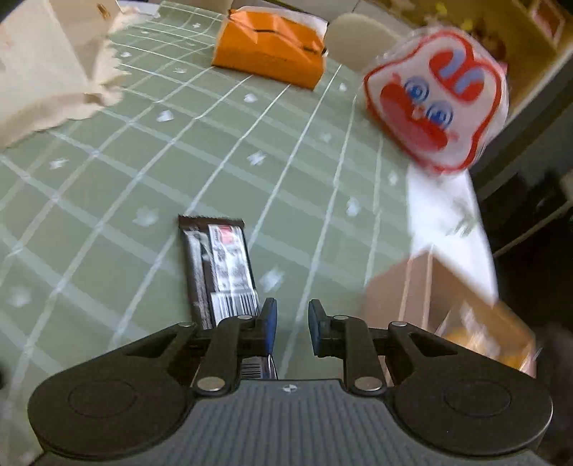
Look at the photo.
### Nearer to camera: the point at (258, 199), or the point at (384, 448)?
point at (384, 448)

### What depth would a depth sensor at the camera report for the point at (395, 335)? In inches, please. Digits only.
3.2

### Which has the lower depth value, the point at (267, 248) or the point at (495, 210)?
point at (267, 248)

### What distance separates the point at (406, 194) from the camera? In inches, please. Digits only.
12.2

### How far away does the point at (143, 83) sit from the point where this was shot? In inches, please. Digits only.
9.0

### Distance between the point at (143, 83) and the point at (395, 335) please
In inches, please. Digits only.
12.9

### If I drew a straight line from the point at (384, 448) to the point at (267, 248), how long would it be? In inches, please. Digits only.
6.5

